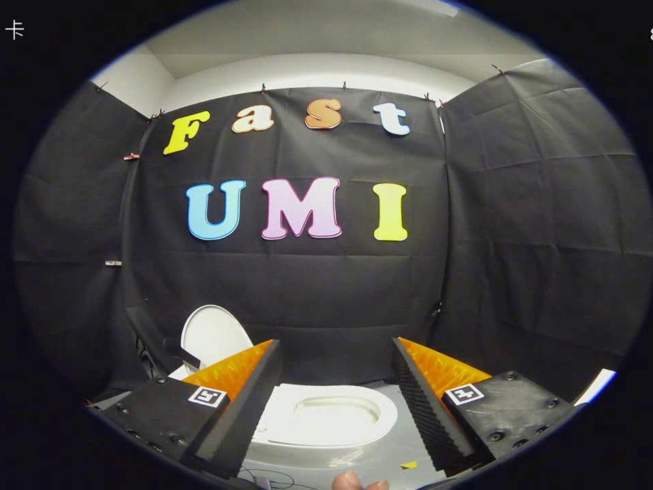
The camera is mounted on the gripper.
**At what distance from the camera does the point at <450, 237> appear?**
Approximately 996 millimetres.

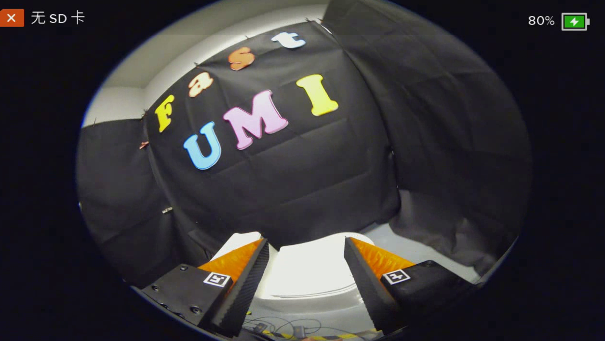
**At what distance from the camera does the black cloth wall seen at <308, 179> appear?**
Approximately 1000 millimetres.

